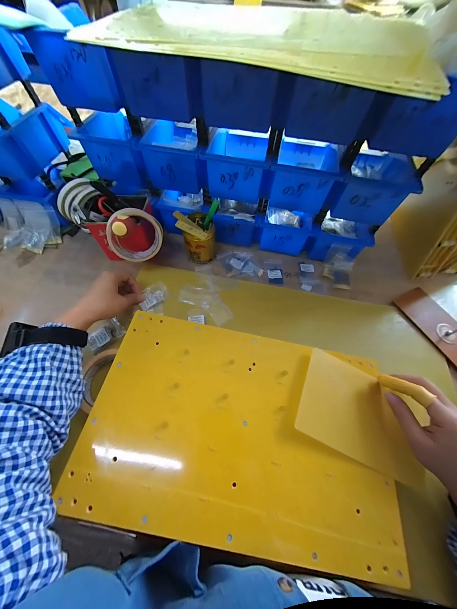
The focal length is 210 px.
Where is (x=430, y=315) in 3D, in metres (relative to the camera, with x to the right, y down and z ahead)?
(0.403, 0.023, 0.418)

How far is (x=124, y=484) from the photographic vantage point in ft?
0.787

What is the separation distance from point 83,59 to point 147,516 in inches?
21.93

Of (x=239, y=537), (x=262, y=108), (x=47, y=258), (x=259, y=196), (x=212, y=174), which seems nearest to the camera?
(x=239, y=537)

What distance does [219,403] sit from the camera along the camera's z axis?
0.290m

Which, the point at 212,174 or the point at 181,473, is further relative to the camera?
the point at 212,174

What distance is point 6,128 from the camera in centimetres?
35.3

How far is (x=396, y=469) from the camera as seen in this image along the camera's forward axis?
0.887 ft

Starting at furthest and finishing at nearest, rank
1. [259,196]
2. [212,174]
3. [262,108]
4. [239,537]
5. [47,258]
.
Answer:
[47,258]
[259,196]
[212,174]
[262,108]
[239,537]

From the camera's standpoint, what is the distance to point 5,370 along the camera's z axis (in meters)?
0.219

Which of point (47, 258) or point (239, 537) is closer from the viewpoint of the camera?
point (239, 537)

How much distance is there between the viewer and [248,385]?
0.303 metres

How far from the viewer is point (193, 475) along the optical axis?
0.820ft

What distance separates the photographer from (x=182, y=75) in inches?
10.37

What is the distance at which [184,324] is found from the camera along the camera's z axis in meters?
0.338

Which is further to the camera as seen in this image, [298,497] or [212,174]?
[212,174]

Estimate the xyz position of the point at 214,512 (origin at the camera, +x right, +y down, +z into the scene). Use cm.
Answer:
(-1.6, 23.4, 23.6)

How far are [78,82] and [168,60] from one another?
14.1cm

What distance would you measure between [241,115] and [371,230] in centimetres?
31.0

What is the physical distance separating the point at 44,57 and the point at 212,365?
1.557 feet

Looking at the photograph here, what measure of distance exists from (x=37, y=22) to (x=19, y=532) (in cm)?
51.6

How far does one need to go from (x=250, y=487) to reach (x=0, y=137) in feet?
2.134

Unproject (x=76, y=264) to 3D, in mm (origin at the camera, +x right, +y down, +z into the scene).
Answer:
(-336, -89, 464)
